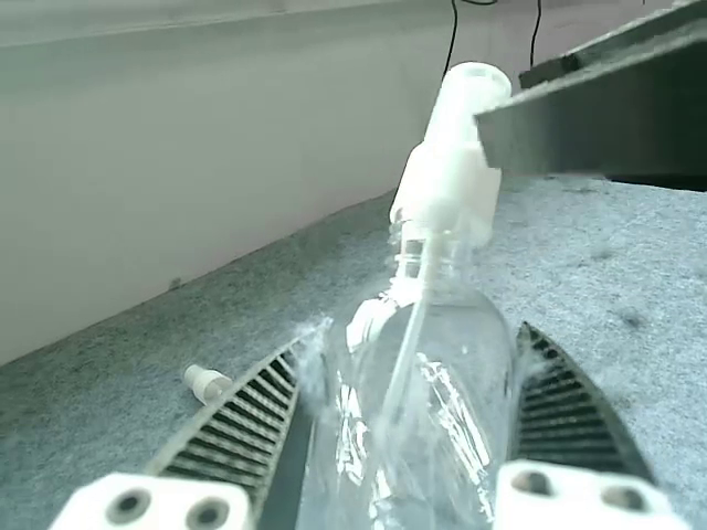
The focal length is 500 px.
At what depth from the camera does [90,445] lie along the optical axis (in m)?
0.32

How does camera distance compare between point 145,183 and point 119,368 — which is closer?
point 119,368

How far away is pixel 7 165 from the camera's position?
390 mm

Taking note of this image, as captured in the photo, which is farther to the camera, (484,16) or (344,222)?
(484,16)

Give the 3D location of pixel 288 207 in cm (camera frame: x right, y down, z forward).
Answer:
(-7.5, -6.7, 58.4)

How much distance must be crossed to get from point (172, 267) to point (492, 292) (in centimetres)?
31.2

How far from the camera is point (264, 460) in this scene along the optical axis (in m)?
0.10

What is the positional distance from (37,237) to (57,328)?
84 millimetres

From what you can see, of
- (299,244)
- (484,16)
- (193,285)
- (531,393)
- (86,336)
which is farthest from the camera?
(484,16)

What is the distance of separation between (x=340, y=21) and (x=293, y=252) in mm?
265

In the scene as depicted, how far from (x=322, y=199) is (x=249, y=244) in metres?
0.11

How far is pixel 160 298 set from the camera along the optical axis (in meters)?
0.48

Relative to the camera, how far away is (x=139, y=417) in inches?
13.32

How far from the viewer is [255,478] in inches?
3.53

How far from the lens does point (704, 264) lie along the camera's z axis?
419 mm

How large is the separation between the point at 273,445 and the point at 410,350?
42 mm

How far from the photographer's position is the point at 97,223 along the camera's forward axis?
0.45 meters

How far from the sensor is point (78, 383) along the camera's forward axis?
1.254 ft

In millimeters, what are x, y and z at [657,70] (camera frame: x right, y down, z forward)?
(37, -24, 60)

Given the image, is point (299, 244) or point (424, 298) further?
point (299, 244)

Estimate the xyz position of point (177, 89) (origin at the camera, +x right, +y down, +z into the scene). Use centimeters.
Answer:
(-16.2, -16.1, 46.2)

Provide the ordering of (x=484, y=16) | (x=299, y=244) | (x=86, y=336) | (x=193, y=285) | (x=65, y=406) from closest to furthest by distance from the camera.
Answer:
(x=65, y=406) → (x=86, y=336) → (x=193, y=285) → (x=299, y=244) → (x=484, y=16)

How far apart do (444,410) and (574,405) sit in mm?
30
